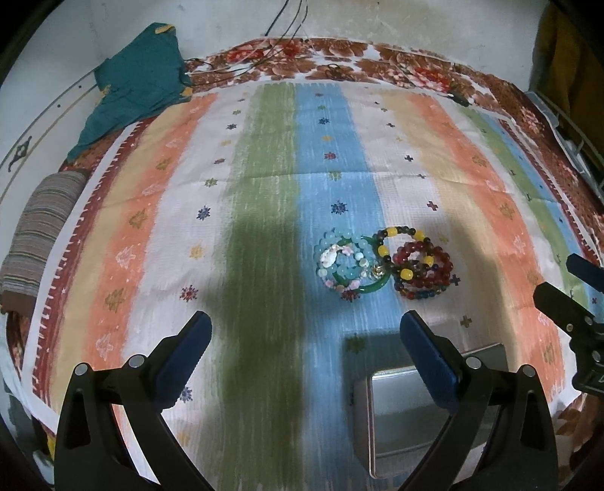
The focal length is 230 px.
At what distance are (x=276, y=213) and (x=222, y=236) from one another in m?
0.077

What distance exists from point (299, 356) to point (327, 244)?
0.135 meters

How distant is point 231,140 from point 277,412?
0.431 meters

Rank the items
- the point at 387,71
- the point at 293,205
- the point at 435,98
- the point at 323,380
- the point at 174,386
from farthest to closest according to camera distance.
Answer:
the point at 387,71
the point at 435,98
the point at 293,205
the point at 323,380
the point at 174,386

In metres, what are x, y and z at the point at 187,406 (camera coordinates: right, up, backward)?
(-0.124, -0.165, -0.179)

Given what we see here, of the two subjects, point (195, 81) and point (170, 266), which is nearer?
point (170, 266)

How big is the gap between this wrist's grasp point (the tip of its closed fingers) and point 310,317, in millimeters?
111

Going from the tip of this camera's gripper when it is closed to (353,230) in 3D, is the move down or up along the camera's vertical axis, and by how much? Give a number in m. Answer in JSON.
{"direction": "up", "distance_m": 0.058}

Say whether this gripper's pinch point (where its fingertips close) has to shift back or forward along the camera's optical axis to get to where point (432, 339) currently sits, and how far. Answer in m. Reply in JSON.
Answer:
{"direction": "back", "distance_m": 0.050}

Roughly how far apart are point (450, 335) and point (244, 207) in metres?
0.310

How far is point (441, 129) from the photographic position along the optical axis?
1.404 feet

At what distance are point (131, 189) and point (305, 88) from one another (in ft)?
1.564

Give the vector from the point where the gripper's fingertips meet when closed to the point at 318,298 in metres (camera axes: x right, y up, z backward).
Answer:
(0.013, -0.018, -0.116)

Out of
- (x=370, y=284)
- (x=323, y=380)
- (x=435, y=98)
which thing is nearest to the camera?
(x=323, y=380)

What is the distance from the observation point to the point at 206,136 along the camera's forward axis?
400 millimetres

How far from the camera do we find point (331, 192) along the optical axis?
1.053 feet

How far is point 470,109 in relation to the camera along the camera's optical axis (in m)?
0.522

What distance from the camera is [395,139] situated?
38.9cm

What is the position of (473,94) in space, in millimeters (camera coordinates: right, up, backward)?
(635, 585, -554)

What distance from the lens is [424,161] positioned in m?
0.360

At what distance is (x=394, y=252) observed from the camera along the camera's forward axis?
273mm

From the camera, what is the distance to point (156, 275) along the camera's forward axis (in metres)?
0.256

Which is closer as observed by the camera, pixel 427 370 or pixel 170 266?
pixel 427 370

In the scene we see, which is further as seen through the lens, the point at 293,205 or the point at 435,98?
the point at 435,98

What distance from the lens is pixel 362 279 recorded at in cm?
25.9

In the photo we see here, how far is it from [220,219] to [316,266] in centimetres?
14.5

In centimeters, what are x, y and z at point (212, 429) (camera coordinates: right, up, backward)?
(-9.5, -18.3, -16.8)
